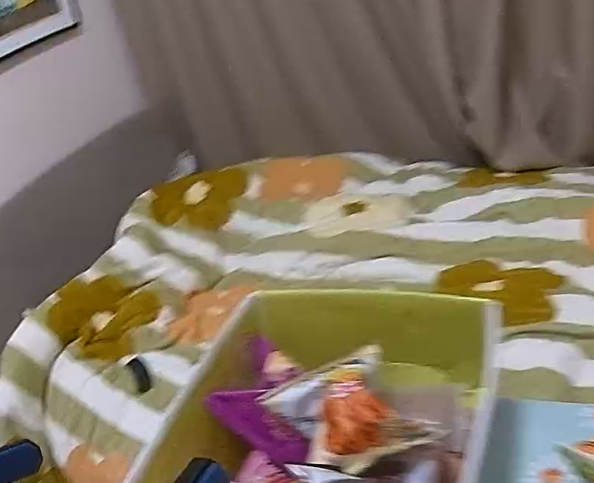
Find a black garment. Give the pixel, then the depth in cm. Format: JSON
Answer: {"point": null, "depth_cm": null}
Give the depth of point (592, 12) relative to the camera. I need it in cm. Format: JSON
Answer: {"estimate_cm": 96.6}
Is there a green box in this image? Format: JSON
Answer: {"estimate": true}
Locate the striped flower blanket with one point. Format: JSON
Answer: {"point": [587, 262]}
